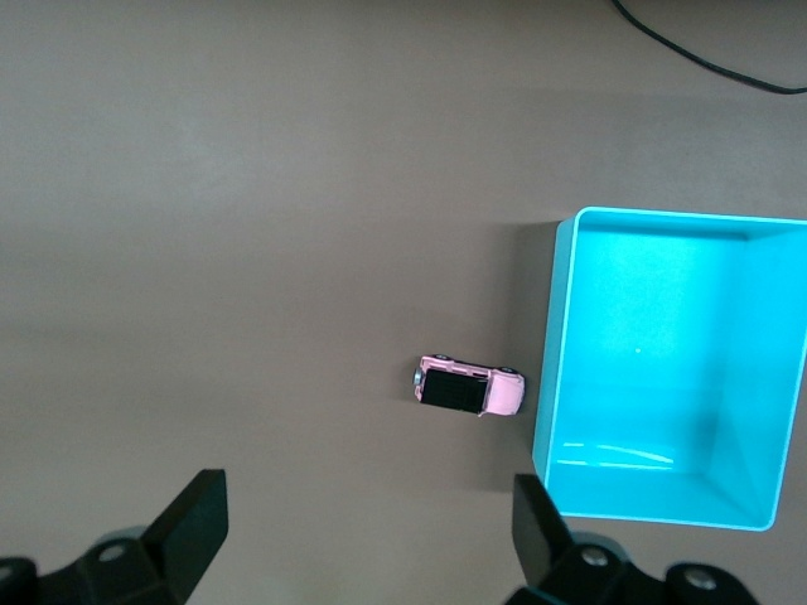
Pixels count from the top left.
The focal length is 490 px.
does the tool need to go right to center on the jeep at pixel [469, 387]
yes
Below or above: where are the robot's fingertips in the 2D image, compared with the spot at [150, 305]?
below
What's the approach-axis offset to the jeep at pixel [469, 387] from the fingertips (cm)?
39 centimetres
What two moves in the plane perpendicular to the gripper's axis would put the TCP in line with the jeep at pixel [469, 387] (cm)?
right 9 centimetres, down 8 centimetres
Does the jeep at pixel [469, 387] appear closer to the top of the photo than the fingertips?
yes
